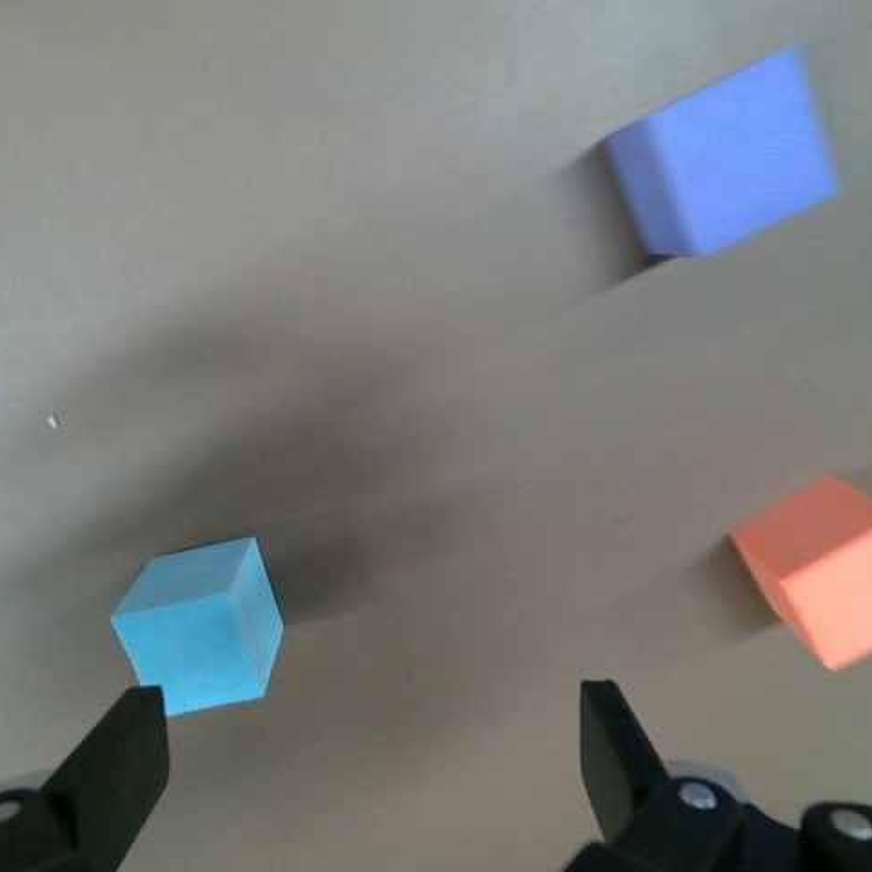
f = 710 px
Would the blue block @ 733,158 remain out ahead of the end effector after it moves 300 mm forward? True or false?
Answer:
False
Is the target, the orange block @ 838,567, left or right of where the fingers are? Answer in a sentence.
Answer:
Relative to my fingers, the orange block @ 838,567 is on my right.
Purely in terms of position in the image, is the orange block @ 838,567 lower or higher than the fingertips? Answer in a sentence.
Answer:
In the image, the orange block @ 838,567 appears higher than the fingertips.
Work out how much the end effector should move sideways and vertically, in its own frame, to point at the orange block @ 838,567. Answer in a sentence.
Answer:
Move the gripper 211 mm to the right and 21 mm down.
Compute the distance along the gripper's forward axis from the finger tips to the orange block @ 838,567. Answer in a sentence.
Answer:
Measured along the approach axis, the fingertips are short of the orange block @ 838,567 by 164 mm.
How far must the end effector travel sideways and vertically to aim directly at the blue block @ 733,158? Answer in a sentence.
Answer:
Depth aside, aligning with the blue block @ 733,158 needs a move of 136 mm to the right and 156 mm up.
